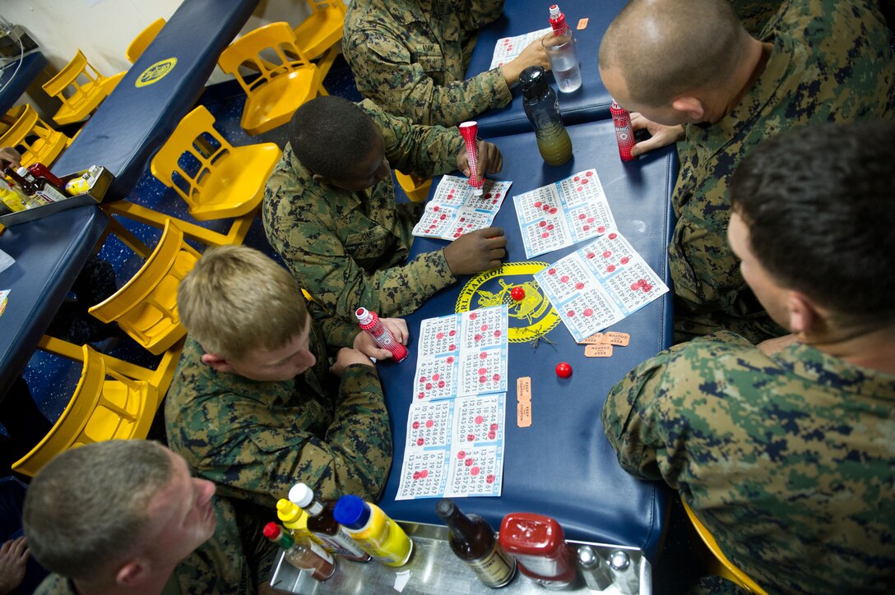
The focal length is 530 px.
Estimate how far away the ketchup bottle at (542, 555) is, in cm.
104.9
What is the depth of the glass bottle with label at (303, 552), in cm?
128.7
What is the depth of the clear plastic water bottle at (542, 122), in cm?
180.6
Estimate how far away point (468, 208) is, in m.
1.967
